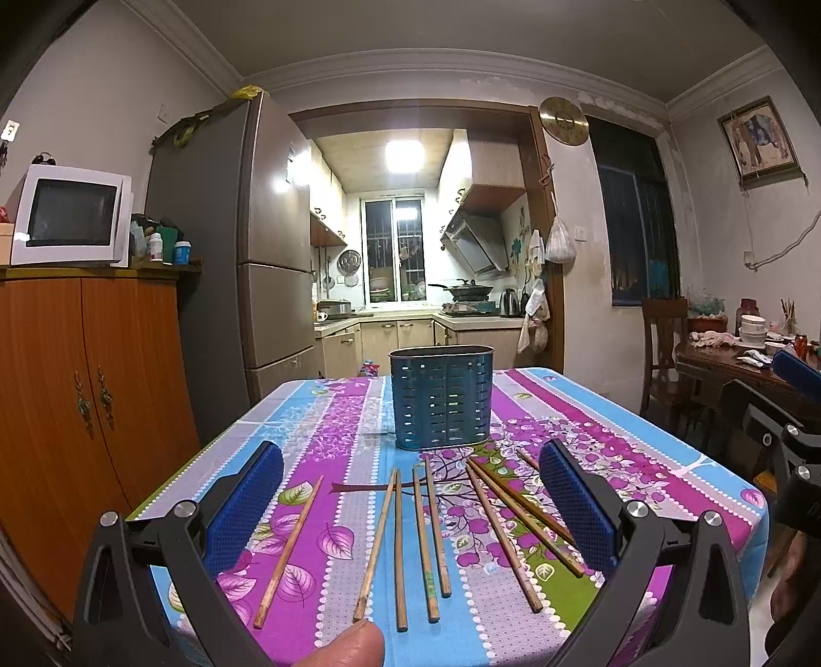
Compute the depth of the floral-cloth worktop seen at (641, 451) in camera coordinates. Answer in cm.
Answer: about 35.4 centimetres
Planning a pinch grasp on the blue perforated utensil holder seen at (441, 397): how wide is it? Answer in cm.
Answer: about 14.3 centimetres
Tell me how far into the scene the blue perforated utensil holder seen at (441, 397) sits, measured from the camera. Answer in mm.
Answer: about 436 millimetres
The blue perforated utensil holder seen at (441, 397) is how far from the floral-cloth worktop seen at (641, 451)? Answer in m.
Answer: about 0.318 metres
